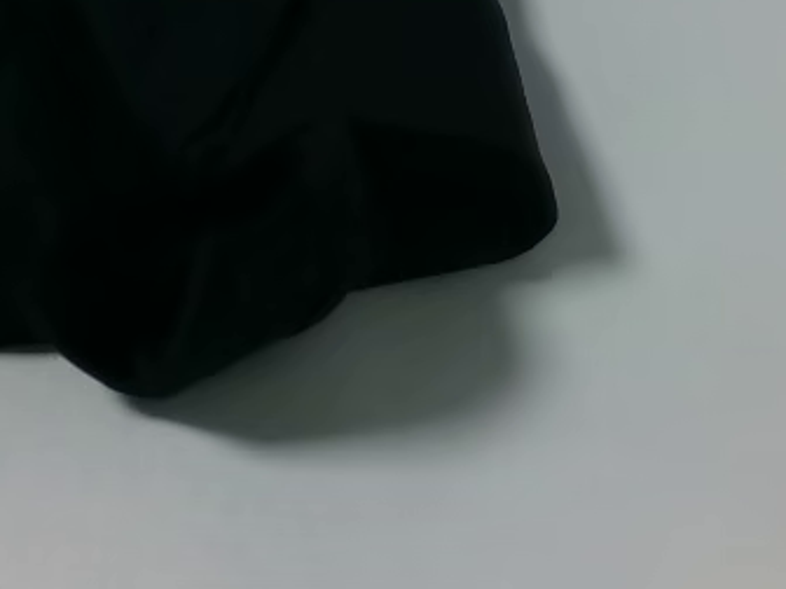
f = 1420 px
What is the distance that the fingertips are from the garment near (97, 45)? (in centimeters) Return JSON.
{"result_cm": 35.7}

